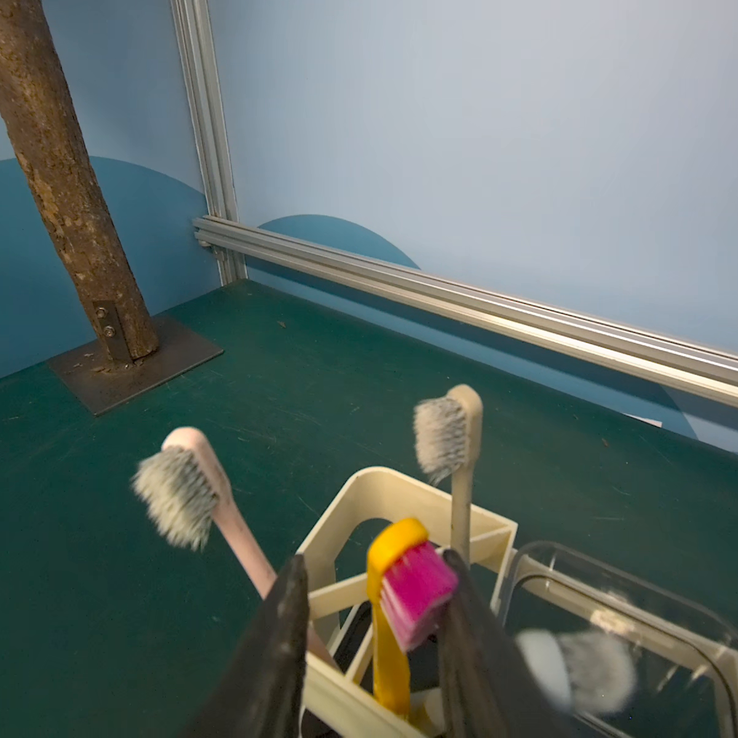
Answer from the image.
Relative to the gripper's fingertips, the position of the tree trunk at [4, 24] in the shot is higher.
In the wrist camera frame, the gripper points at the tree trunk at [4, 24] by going up.
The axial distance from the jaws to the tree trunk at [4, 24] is 31.2 centimeters.
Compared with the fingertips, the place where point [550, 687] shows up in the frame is lower.
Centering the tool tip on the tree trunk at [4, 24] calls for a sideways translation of 27.4 centimeters left.
